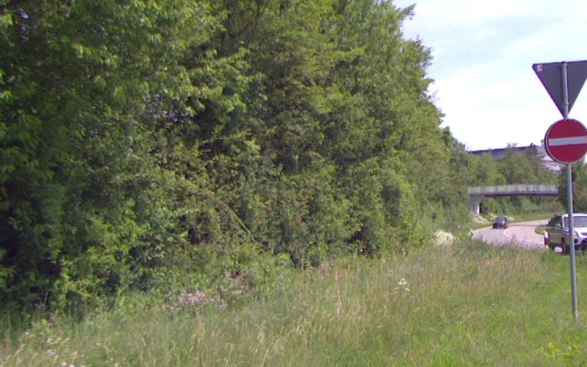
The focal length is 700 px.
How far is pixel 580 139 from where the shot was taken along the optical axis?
932 cm

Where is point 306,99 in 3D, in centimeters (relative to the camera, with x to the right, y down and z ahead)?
(37, -217, 1903)

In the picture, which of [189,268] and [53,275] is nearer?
[53,275]

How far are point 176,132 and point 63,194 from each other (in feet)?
28.0

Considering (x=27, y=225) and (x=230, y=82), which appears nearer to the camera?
(x=27, y=225)

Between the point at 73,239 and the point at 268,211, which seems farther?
the point at 268,211

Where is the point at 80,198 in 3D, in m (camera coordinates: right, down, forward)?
(-3.34, 0.24, 11.29)

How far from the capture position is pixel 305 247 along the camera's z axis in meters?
18.4

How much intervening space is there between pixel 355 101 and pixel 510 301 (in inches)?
502

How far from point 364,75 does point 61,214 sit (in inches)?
559

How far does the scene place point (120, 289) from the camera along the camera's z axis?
10.9 meters

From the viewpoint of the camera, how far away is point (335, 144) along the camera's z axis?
2180 cm

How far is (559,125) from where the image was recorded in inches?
369

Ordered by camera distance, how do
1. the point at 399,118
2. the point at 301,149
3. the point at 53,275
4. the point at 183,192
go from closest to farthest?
1. the point at 53,275
2. the point at 183,192
3. the point at 301,149
4. the point at 399,118

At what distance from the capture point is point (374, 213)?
23566 mm

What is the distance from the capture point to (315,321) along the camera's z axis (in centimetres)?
813

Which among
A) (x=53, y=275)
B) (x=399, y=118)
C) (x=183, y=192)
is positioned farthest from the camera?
(x=399, y=118)

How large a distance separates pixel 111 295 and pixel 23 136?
316 centimetres

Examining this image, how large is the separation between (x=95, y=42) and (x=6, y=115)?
188cm

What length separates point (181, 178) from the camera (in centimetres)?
1368

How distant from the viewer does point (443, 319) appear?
8669mm

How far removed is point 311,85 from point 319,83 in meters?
0.31

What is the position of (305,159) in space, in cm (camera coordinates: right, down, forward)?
(42, -71, 2206)
